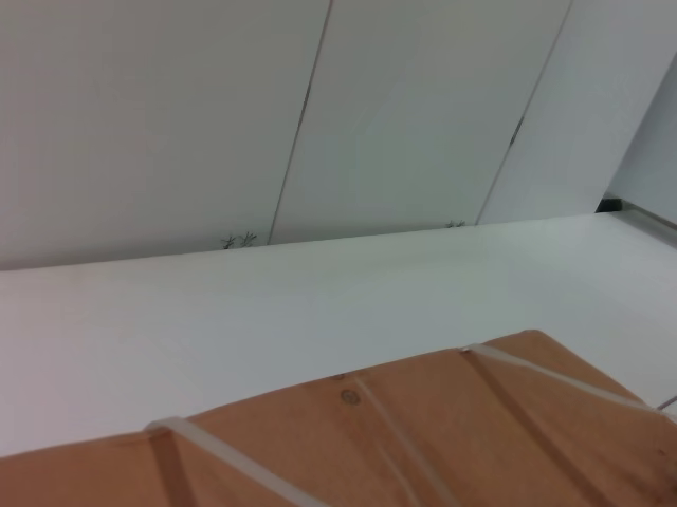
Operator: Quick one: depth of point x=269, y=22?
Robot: 600 millimetres.
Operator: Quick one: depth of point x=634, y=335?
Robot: 752 millimetres.
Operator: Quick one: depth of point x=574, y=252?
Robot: 958 millimetres.
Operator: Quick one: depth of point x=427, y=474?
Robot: 446 millimetres.
